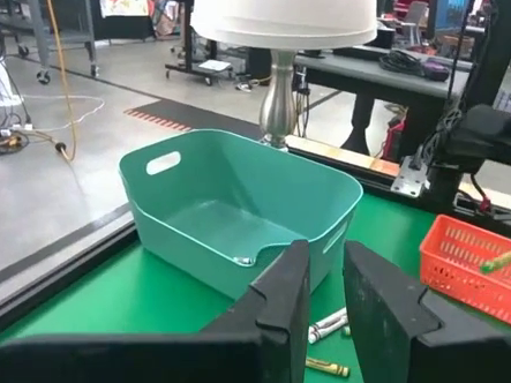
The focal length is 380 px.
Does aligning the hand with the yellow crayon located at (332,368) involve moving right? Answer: Yes
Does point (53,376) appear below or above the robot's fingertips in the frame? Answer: In the frame, point (53,376) is below the robot's fingertips.
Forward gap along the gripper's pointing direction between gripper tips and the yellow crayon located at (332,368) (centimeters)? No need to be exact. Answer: I'd say 18 centimeters.
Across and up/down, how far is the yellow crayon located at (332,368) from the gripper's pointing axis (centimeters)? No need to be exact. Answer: Move 3 centimeters right and 23 centimeters down.
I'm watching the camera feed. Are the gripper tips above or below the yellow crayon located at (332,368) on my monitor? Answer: In the picture, the gripper tips are above the yellow crayon located at (332,368).
